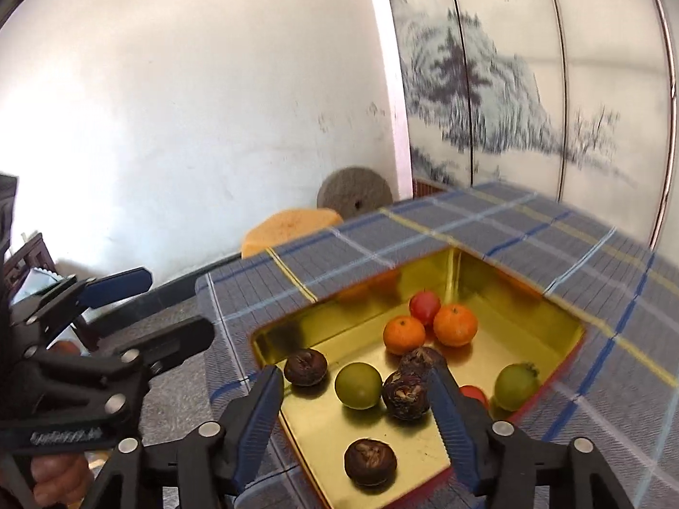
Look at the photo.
Is the green fruit near (x=357, y=383) over 0.84 inches wide?
A) Yes B) No
A)

To reach where the red tomato near (x=424, y=305) sits, must the dark wrinkled fruit near (x=369, y=459) move closer to the camera or farther from the camera?
A) closer B) farther
B)

In image coordinates, must the red tomato near (x=424, y=305) move up or down to reach the dark wrinkled fruit near (x=369, y=459)?
A) down B) up
A)

To land on the red tomato near (x=424, y=305), should the green fruit near (x=357, y=383) move up or down on screen?
A) down B) up
B)

